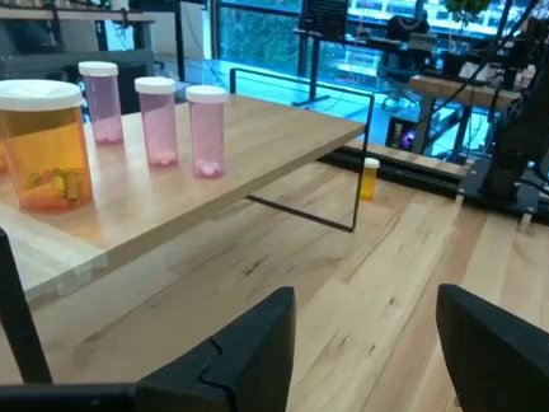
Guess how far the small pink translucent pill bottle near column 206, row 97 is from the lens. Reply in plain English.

The range from the camera to the small pink translucent pill bottle near column 206, row 97 is 0.277 m.

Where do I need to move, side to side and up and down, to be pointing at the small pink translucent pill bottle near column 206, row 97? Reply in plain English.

You point straight at the small pink translucent pill bottle near column 206, row 97 after moving 0.093 m to the left and 0.047 m up.

